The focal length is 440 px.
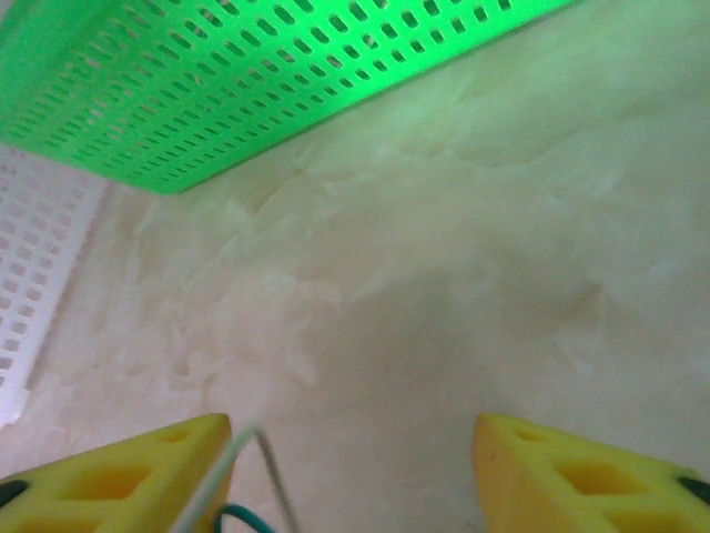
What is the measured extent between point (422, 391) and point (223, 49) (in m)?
0.12

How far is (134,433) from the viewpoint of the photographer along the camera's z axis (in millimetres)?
186

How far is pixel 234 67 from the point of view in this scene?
148mm

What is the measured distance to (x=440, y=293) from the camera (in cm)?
12.7

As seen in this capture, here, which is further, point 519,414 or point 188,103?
point 188,103

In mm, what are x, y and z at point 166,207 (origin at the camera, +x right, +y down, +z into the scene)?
(-111, -38, 255)

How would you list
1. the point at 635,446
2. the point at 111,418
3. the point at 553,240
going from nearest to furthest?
the point at 635,446 → the point at 553,240 → the point at 111,418

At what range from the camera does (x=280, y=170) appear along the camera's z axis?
201 millimetres

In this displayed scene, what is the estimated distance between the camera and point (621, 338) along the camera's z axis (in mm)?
96

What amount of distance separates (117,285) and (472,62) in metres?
0.22

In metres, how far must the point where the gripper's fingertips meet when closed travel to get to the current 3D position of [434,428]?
0.03

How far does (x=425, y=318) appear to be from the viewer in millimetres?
126

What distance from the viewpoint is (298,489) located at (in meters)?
0.13

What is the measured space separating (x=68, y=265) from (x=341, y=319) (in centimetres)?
23.3

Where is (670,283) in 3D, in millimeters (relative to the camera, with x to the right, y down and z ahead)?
(69, 3, 94)

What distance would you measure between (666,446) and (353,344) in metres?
0.08

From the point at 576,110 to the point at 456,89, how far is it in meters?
0.05

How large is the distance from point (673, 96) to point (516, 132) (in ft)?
0.13

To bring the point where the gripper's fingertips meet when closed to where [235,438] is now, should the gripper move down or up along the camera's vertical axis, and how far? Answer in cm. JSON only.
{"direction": "down", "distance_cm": 2.0}

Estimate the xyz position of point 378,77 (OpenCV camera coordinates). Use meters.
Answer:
(0.009, -0.072, 0.161)

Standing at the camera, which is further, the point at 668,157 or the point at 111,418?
the point at 111,418

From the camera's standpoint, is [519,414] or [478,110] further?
[478,110]

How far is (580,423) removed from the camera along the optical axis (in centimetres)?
9.4

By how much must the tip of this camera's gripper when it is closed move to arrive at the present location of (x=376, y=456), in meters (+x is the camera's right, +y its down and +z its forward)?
(0.005, 0.015, 0.025)

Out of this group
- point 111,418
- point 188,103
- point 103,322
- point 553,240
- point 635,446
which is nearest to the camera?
point 635,446

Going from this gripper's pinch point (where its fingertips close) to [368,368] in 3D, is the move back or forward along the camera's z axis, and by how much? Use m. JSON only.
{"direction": "forward", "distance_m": 0.037}

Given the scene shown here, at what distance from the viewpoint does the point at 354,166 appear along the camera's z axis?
0.17 metres
